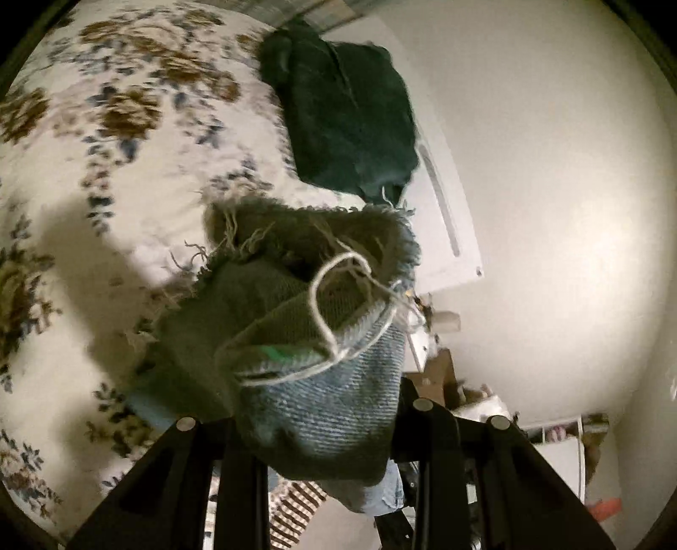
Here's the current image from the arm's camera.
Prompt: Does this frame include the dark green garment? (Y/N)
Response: Y.

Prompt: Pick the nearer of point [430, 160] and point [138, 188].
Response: Point [138, 188] is nearer the lens.

